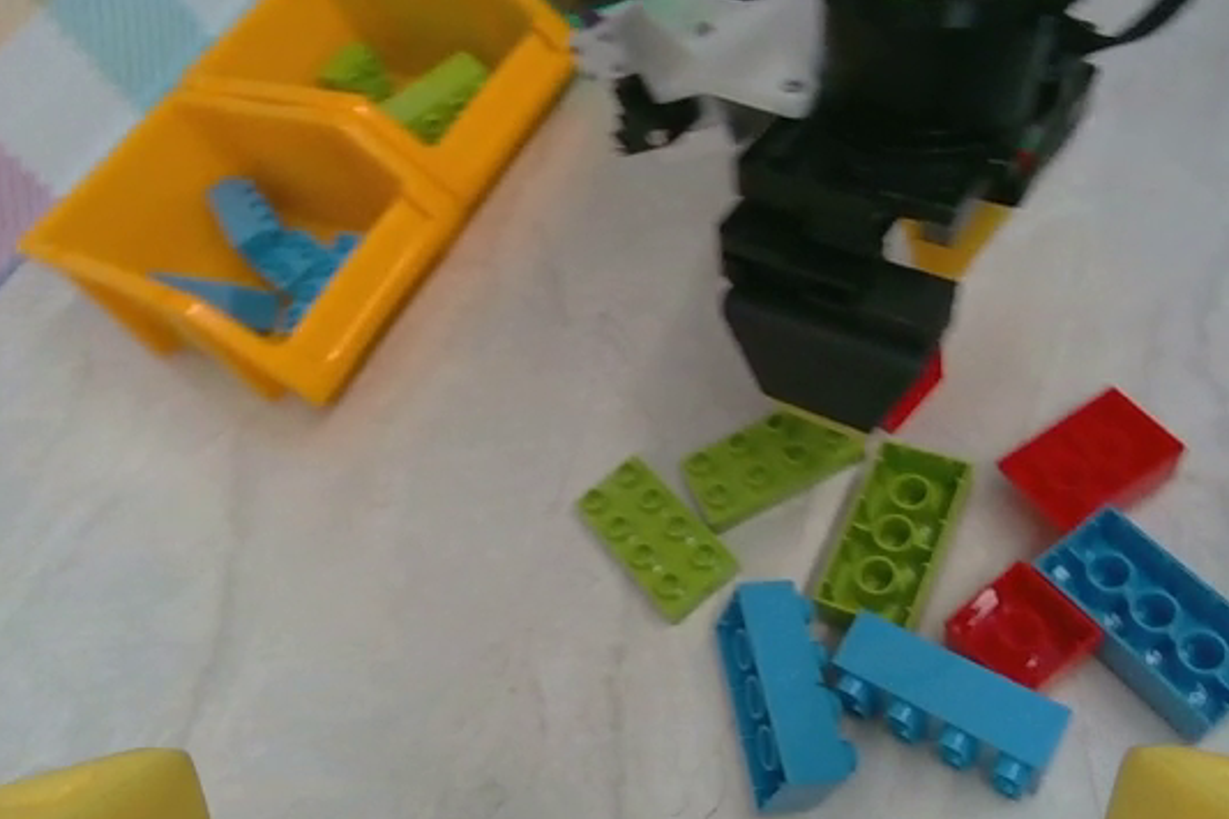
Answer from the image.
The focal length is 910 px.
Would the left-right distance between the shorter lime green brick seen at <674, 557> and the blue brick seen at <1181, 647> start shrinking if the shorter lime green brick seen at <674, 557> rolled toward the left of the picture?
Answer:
no
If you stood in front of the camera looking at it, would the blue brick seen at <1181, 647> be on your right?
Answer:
no
